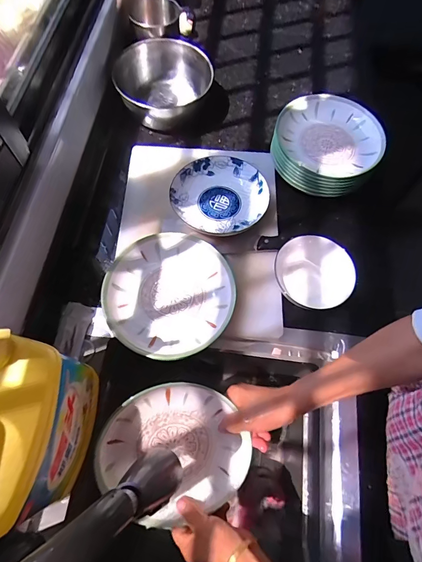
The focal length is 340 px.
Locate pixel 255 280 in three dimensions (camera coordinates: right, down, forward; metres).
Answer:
(0.079, 0.000, 0.592)

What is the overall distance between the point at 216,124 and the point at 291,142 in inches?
7.30

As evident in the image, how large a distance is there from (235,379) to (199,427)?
274 mm

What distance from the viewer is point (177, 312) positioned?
1.774ft

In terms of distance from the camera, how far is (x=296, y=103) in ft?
2.183

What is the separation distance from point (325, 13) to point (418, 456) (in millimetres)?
1086

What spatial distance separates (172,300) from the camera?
1.796 ft

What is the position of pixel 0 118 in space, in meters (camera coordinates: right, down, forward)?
(-0.261, -0.202, 0.415)

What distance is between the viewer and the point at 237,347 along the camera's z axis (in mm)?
560

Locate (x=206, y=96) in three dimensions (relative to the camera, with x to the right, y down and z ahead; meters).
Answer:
(-0.009, -0.378, 0.684)

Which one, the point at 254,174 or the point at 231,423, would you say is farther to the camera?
the point at 254,174

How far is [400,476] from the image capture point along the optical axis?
1.121 feet

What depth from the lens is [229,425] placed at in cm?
44.7

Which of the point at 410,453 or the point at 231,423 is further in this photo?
the point at 231,423

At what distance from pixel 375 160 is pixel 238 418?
0.518m

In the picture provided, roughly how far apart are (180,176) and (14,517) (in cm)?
55.0

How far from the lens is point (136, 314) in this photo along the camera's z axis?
0.534 meters

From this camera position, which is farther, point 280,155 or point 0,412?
point 280,155

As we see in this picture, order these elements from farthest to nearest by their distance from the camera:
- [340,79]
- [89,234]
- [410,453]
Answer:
[340,79], [89,234], [410,453]

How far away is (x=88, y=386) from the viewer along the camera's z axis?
45.7 cm

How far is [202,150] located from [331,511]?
26.36 inches

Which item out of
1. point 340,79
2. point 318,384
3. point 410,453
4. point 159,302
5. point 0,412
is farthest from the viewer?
point 340,79

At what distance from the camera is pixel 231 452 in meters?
0.485
